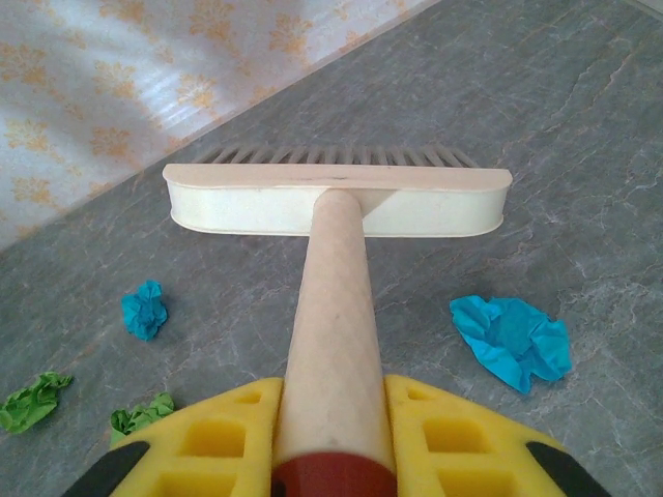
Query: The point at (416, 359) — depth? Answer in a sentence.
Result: The point at (416, 359) appears at a camera distance of 268 millimeters.
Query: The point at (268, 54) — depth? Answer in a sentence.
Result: The point at (268, 54) appears at a camera distance of 516 millimeters.
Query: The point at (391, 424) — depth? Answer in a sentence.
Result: The point at (391, 424) appears at a camera distance of 79 millimeters.
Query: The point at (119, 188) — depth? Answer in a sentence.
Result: The point at (119, 188) appears at a camera distance of 549 millimeters.
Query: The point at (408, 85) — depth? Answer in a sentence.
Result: The point at (408, 85) appears at a camera distance of 419 millimeters.
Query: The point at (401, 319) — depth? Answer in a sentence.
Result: The point at (401, 319) appears at a camera distance of 287 millimeters.
